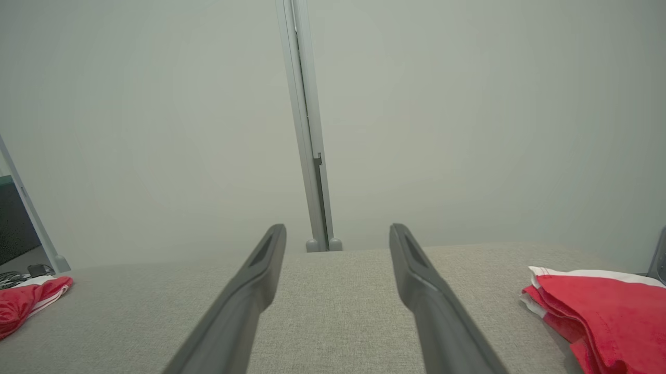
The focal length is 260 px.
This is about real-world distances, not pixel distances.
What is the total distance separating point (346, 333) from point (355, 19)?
0.644 metres

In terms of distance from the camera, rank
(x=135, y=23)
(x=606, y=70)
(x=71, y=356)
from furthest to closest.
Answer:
(x=135, y=23), (x=606, y=70), (x=71, y=356)

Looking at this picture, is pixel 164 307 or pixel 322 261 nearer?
pixel 164 307

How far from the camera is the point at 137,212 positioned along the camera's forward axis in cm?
80.5

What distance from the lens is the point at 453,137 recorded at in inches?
25.26

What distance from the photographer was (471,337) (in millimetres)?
60

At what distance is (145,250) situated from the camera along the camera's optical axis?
0.852 metres

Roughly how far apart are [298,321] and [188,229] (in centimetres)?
67.4

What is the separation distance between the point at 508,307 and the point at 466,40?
1.898 feet

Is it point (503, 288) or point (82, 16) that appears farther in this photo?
point (82, 16)

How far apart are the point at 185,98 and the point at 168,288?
1.716ft

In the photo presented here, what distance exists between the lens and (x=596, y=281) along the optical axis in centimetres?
24.2

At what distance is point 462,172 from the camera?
66.9cm

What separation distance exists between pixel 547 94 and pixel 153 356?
869mm

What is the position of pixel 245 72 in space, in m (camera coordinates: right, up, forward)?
(-0.221, 0.341, 0.643)

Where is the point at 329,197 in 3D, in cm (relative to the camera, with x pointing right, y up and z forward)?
(-1.0, 3.0, 73.6)

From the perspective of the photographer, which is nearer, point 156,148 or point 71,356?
point 71,356

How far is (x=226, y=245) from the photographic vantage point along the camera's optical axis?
2.686 feet

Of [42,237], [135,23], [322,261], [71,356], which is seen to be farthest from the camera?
[42,237]

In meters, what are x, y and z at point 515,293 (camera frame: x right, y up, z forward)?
(0.218, -0.102, 0.301)

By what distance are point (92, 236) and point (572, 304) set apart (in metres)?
1.206

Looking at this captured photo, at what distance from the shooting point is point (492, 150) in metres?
0.642

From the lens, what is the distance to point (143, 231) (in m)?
0.828
